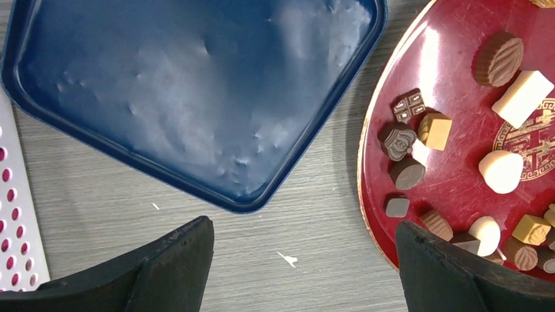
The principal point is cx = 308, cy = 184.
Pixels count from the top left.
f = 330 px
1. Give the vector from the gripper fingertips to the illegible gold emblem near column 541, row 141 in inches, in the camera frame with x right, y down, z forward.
(7.5, -2.1, 4.7)
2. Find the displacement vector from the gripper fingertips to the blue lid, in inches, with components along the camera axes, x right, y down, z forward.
(-2.9, -3.3, 3.0)
